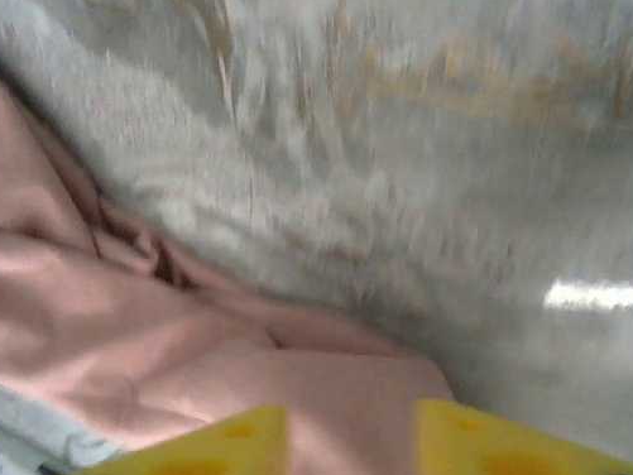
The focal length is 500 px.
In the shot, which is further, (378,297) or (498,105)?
(378,297)

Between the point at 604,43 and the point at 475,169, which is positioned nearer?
the point at 604,43

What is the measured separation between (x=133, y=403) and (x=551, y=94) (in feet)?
0.605

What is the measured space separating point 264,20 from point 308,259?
79mm

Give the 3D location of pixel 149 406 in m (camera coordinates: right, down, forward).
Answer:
(-0.065, 0.066, 0.198)

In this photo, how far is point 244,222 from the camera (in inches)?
7.41

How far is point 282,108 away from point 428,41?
52mm

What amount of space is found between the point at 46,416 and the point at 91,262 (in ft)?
1.279

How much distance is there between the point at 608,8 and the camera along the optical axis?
93mm

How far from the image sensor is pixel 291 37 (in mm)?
139

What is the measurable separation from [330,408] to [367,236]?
55 millimetres

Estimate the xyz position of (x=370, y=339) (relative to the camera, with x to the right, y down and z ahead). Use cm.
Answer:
(1.9, 3.6, 17.4)

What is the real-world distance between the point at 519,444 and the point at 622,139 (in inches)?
2.77

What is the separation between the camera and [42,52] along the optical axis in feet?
0.700

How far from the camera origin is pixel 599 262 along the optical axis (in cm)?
11.7

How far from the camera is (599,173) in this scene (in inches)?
4.24

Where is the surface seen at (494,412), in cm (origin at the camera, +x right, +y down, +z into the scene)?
(5.9, 5.8, 15.9)

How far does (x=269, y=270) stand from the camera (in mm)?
193

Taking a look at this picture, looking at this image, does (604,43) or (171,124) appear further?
(171,124)

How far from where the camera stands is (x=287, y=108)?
0.152 meters

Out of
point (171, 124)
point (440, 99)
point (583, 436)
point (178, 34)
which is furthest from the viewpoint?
point (171, 124)

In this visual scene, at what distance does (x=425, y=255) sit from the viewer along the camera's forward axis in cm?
14.7

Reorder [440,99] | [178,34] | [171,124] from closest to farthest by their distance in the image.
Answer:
[440,99], [178,34], [171,124]
